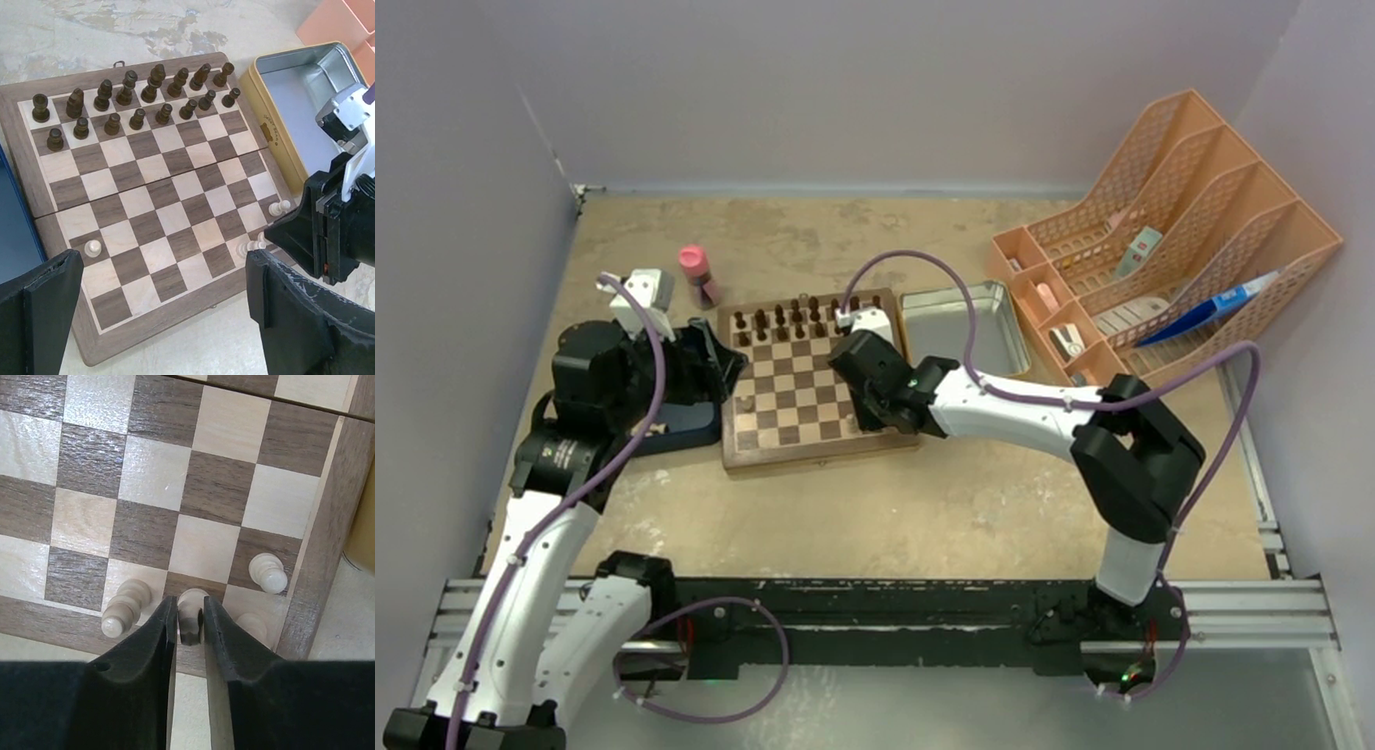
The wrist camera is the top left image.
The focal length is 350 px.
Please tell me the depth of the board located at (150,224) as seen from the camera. ~36.2cm
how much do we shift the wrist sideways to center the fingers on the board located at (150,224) Left: 3.0cm
